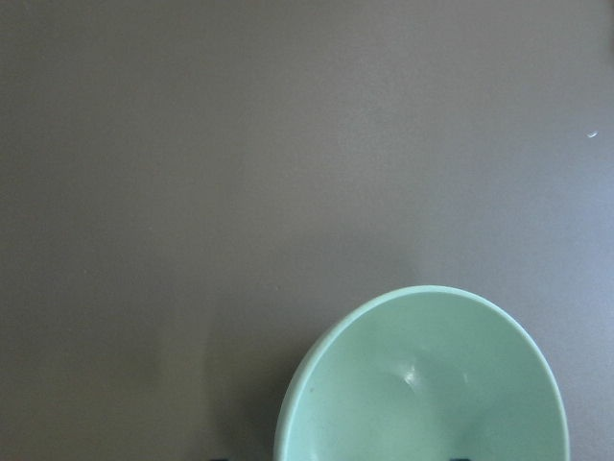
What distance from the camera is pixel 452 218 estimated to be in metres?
0.27

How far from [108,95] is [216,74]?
5.5 centimetres

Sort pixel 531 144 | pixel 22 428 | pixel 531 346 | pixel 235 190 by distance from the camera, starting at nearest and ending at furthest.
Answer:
pixel 22 428 < pixel 531 346 < pixel 235 190 < pixel 531 144

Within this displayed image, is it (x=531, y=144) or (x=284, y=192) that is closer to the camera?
(x=284, y=192)

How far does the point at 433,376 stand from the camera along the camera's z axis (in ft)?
0.76

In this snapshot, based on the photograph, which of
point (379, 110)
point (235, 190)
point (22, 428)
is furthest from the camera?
point (379, 110)

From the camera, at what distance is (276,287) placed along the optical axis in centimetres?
22.6

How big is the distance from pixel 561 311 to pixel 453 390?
10.4cm

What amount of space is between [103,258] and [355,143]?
14.5 cm

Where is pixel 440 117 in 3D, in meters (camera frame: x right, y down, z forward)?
(0.083, -0.072, 0.278)

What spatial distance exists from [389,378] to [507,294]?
0.10 meters

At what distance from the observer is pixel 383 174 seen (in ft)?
0.84

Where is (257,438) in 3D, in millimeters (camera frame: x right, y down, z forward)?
(-23, 96, 209)

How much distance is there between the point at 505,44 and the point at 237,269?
0.794ft

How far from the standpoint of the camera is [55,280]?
19.4 cm

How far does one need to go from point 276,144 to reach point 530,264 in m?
0.17

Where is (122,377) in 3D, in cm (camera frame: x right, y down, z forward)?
(-8.1, 6.4, 19.6)

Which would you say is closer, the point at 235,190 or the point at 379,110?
the point at 235,190

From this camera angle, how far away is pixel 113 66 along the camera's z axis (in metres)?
0.22

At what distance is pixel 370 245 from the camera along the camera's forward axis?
0.809ft

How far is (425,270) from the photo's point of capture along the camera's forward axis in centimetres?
25.5

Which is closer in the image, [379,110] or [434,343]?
[434,343]

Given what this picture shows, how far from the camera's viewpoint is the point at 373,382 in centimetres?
22.6
